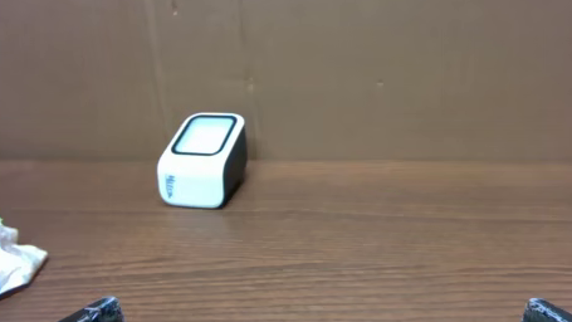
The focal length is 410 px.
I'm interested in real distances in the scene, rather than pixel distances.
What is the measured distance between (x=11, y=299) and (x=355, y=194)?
378 millimetres

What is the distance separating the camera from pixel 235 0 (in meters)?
0.57

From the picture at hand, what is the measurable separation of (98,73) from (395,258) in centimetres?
52.5

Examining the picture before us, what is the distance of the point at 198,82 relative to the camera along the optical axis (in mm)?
629

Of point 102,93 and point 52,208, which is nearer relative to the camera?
point 52,208

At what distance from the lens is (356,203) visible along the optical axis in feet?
1.66

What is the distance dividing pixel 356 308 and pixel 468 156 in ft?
1.19

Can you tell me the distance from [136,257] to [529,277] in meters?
0.39

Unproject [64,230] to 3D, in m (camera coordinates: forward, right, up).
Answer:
(0.502, -0.260, -0.083)

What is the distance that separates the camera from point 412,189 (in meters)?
0.53

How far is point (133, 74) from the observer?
0.64m

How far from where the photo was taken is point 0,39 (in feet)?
2.17

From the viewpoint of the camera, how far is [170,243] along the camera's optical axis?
0.46 m

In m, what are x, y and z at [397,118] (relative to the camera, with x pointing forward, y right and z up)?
(0.594, 0.167, 0.062)

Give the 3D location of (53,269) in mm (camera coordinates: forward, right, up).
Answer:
(431, -236, -111)

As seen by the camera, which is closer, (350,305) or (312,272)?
(350,305)

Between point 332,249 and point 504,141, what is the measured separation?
0.34 meters

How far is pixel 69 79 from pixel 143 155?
15.9cm

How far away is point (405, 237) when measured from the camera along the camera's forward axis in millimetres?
430

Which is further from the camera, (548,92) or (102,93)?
(102,93)

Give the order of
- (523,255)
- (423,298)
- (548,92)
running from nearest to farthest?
(423,298) → (523,255) → (548,92)

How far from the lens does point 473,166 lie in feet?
1.88

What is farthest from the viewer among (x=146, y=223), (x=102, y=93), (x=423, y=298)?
(x=102, y=93)
